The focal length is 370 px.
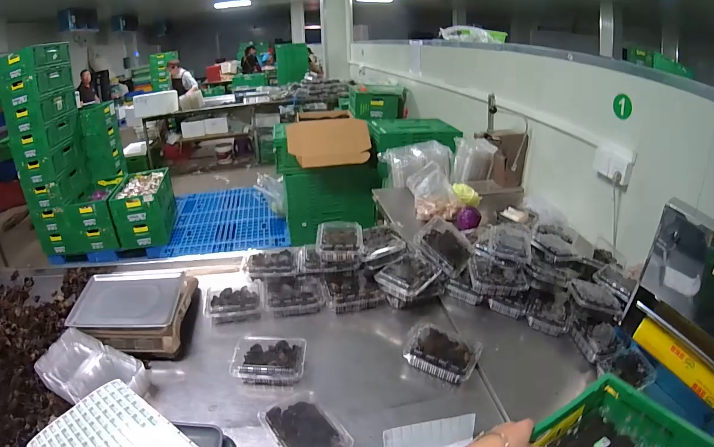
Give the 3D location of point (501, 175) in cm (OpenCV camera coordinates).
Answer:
(79.5, -25.6, 189.6)

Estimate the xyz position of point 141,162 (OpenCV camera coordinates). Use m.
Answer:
(-3.290, -0.940, 4.904)

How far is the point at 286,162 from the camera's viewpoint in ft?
7.846

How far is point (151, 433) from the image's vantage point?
19.75 inches

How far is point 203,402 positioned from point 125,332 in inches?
11.16

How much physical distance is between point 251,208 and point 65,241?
1788mm

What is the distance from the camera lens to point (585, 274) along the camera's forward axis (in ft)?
3.681

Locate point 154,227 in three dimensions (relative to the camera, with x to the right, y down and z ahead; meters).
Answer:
(-1.604, 0.035, 2.609)

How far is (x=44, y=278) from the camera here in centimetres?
105.7

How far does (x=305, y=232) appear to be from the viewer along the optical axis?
264.4 cm

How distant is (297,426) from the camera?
652mm

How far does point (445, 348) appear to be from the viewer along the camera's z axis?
0.849 m

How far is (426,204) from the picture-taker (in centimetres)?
154.9

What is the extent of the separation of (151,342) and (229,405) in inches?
10.65

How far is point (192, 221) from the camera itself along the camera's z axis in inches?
122.89

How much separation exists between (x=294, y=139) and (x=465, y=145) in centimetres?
107.1
